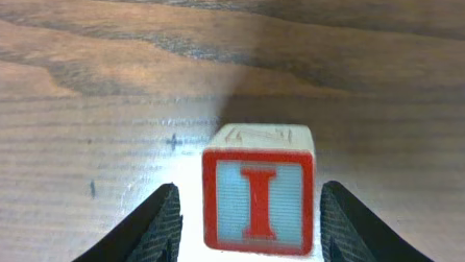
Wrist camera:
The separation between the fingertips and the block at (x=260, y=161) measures 2cm.
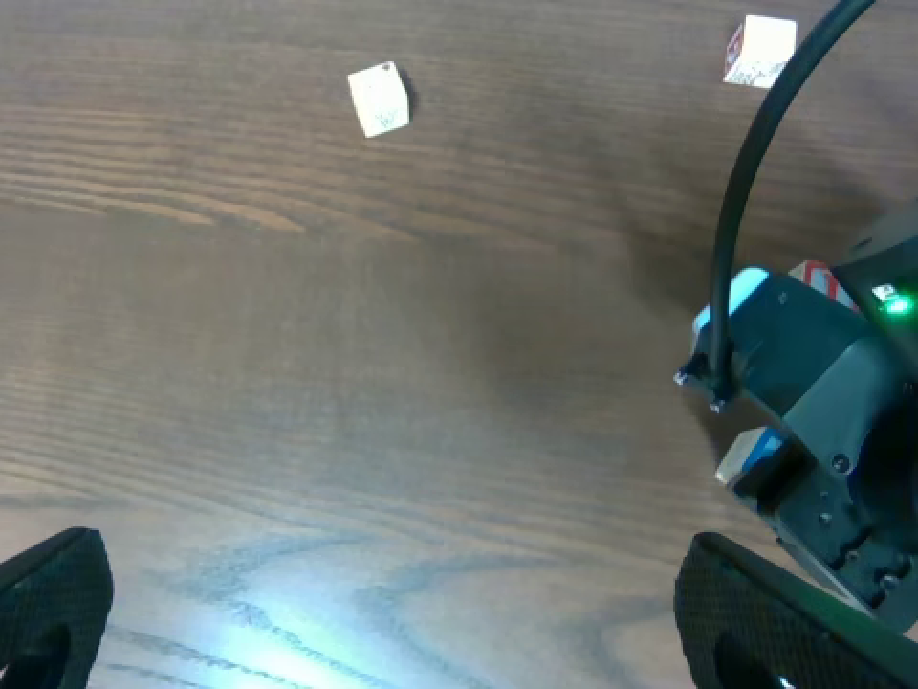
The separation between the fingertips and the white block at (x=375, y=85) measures 35cm.
